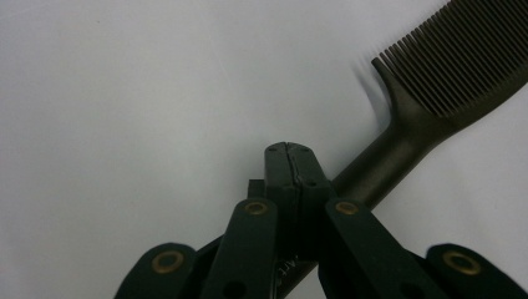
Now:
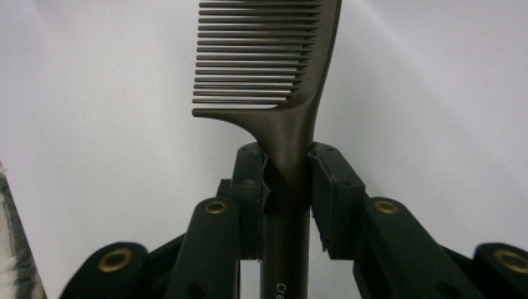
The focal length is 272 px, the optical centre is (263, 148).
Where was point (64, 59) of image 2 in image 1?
out of view
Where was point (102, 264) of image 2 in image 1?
on the gripper
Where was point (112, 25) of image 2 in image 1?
out of view
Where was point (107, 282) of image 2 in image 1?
on the gripper
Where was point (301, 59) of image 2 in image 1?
moved
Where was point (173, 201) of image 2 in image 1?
[190, 160]
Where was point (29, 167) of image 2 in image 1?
out of view
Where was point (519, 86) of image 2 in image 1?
out of view
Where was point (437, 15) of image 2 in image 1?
out of view
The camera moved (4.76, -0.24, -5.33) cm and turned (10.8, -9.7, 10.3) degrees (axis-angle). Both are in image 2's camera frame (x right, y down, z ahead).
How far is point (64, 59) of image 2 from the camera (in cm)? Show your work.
Match in image 1: out of view, so can't triangulate
Depth by eye ≈ 20.4 cm
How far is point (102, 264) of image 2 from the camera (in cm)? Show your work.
Match in image 1: it moves with the camera, so can't triangulate
Depth by eye ≈ 5.4 cm
